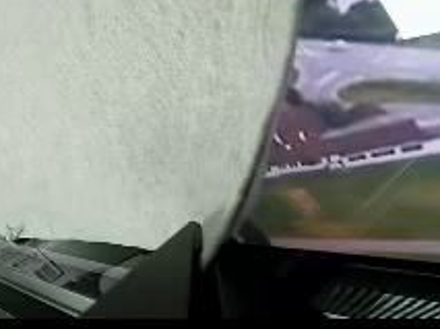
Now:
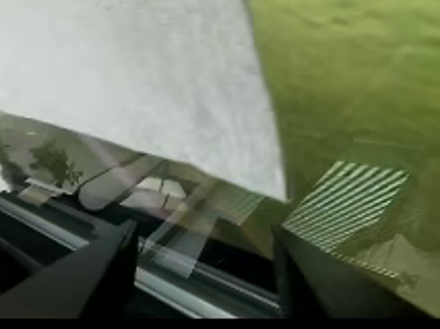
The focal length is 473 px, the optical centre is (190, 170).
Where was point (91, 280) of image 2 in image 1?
on the gripper
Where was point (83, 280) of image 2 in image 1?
on the gripper
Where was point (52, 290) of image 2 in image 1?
on the gripper
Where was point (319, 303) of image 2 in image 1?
on the gripper
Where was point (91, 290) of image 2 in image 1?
on the gripper
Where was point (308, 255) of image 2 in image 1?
on the gripper
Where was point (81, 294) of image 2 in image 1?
on the gripper
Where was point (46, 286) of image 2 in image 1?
on the gripper
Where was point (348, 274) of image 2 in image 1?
on the gripper
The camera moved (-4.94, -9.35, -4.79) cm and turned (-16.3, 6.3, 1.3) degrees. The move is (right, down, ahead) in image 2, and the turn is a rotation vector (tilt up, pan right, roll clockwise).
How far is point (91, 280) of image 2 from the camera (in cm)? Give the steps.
Same point in image 1: it moves with the camera, so can't triangulate
Depth by eye ≈ 11.9 cm
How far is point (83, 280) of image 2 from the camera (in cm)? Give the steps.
Same point in image 1: it moves with the camera, so can't triangulate
Depth by eye ≈ 11.6 cm
